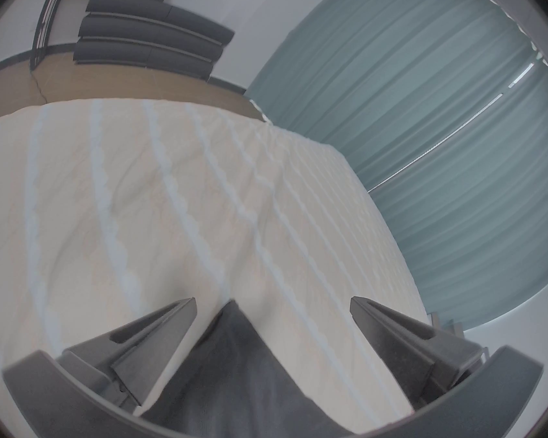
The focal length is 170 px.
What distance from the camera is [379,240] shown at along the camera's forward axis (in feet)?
2.001

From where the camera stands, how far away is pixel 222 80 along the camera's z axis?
1357mm

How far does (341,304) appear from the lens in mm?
254

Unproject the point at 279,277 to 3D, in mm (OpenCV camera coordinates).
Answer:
(7, 73, 201)

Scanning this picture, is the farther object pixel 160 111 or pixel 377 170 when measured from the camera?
pixel 377 170

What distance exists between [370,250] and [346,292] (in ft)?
0.829

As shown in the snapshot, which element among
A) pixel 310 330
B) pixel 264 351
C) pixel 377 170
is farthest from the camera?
pixel 377 170

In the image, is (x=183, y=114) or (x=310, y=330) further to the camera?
(x=183, y=114)

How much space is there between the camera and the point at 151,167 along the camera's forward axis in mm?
155

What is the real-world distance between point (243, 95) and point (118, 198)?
2.105 meters

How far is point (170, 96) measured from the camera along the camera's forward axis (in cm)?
86.7

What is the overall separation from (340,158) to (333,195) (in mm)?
516

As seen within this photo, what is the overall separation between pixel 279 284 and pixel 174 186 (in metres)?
0.167

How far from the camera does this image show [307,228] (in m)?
0.296

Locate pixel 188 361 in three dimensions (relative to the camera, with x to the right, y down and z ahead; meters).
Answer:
(-0.063, 0.106, 0.093)

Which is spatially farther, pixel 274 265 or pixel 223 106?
pixel 223 106

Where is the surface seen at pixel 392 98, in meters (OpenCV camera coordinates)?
(0.882, -0.895, 0.917)

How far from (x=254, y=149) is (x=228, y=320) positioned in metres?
0.287

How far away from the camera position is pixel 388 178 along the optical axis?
1104 mm

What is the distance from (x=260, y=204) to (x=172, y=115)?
19.5cm

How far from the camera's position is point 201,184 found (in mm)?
192

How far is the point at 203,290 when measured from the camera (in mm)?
136

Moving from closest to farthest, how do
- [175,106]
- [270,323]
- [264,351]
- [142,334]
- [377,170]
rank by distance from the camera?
[142,334]
[264,351]
[270,323]
[175,106]
[377,170]
